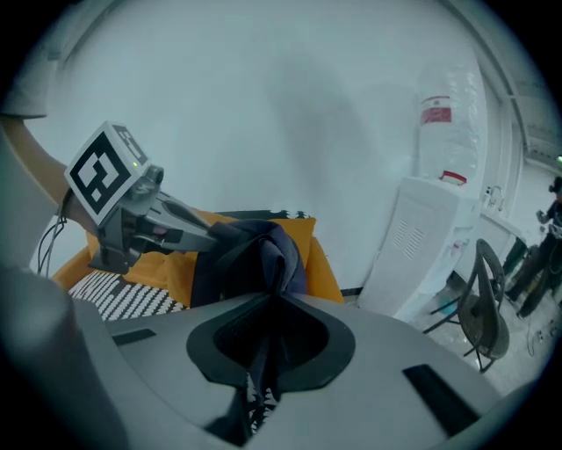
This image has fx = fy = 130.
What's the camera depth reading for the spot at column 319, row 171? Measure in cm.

48.4cm.

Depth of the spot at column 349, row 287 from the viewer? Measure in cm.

79.6cm.

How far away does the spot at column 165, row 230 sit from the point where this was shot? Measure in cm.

11.7cm.

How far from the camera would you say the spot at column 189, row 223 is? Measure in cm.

14.4cm.

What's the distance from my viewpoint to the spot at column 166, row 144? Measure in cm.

42.4cm.

